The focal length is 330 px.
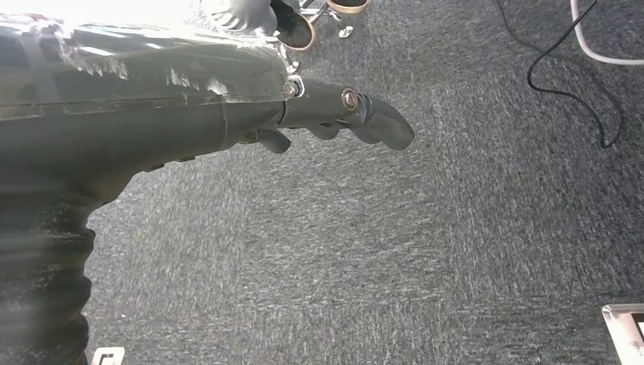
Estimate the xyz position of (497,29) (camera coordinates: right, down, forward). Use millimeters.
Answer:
(482, -433, 898)

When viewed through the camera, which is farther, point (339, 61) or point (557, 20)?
point (339, 61)

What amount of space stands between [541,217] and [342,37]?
2.931 feet

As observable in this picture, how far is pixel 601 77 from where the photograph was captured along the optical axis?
71.1cm

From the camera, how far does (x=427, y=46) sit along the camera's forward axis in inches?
38.94

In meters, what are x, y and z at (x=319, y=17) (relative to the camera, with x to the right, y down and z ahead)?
(-0.019, -0.680, 1.322)

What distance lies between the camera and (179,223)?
1.158 metres

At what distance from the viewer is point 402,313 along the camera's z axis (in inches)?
27.41

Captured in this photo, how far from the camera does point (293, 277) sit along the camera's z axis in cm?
85.6

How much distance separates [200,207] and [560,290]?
1.028 m

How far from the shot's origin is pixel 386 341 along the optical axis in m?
0.688

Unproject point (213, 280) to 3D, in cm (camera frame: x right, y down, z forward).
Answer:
(-33.2, 28.5, 97.6)

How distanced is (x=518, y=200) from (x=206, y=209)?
0.924m

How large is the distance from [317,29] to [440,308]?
1100 mm

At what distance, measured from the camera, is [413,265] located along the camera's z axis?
72.9 cm

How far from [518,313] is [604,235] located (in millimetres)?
211

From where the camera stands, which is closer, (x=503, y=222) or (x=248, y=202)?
(x=503, y=222)

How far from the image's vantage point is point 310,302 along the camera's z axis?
805 millimetres

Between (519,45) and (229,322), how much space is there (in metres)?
1.064

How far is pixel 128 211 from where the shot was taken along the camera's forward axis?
4.386ft
